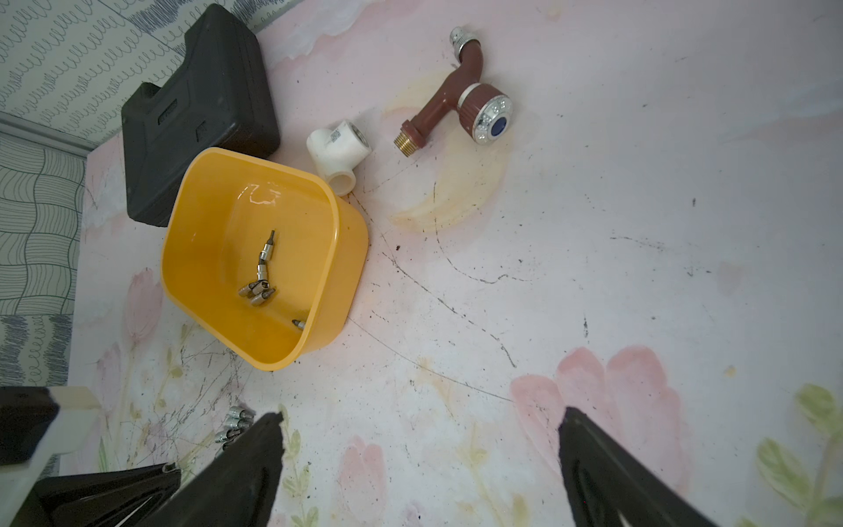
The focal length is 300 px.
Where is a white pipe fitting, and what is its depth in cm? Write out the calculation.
Position in the image: (338, 155)
Endpoints: (324, 128), (355, 179)
Span in the image = √((355 − 324)² + (179 − 128)²) = 60 px
Physical span ≈ 6.0 cm
Distance from the camera = focal length × physical span ÷ span in the image = 300 × 6.0 ÷ 60 = 30.0 cm
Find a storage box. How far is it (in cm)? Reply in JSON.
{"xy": [351, 256], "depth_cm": 26.4}
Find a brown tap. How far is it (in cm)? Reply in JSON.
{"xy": [460, 101], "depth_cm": 24.1}
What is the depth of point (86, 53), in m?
0.457
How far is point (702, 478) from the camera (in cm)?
17.8
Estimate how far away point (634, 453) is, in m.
0.193
